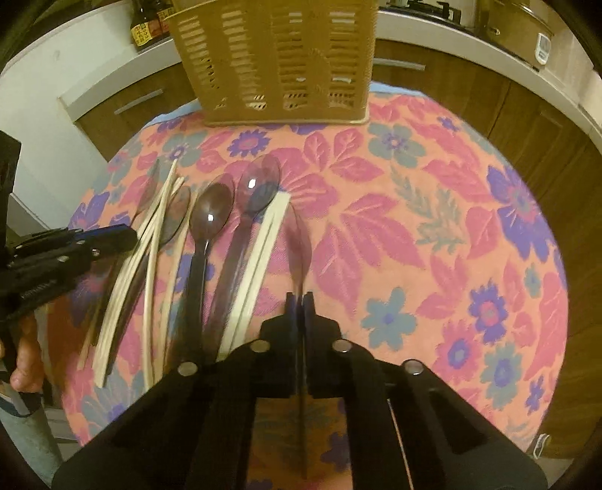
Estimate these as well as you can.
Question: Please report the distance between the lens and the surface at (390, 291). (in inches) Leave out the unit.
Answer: 5.2

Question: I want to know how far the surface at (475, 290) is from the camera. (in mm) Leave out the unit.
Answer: 126

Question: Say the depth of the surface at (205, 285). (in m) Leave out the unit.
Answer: 0.145

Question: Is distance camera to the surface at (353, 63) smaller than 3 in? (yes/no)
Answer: no

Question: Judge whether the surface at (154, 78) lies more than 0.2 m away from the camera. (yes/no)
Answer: yes

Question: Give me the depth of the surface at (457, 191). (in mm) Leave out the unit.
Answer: 163

